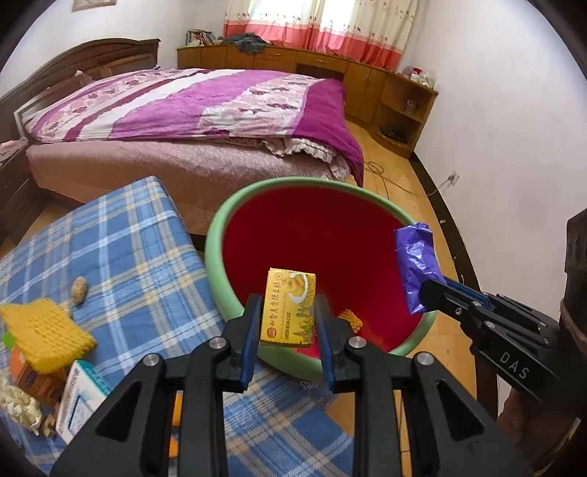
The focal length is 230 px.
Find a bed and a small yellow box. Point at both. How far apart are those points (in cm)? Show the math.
Bed: at (183, 110), depth ≈ 59.2 cm
Small yellow box: at (290, 312), depth ≈ 11.3 cm
Gap in the image plane ≈ 59.4 cm
Depth gap = 59.2 − 11.3 = 47.9 cm
Total distance = √(gap in the image plane² + depth gap²) = √(59.4² + 47.9²) = 76.3 cm
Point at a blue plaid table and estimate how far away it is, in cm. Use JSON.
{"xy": [139, 235], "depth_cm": 22.4}
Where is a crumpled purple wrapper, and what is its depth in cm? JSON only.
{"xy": [416, 257], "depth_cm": 16.0}
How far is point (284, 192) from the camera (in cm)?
28.3
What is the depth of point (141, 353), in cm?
14.3
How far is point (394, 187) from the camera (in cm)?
151.9
